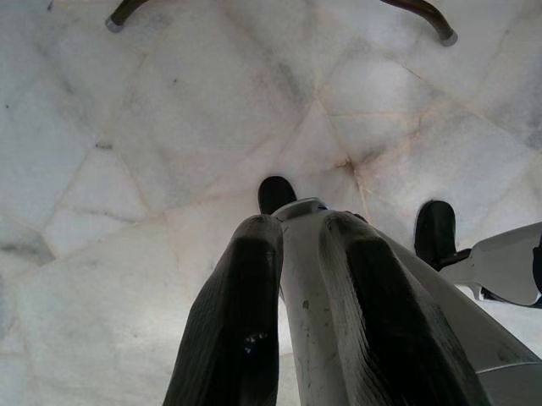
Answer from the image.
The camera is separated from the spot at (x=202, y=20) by 64.7 cm.
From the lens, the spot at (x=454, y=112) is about 66.2 cm away.
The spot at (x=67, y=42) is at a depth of 65.1 cm.
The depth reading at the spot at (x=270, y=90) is 65.2 cm.
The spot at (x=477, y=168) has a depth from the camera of 66.3 cm.
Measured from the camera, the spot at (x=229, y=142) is 65.3 cm away.
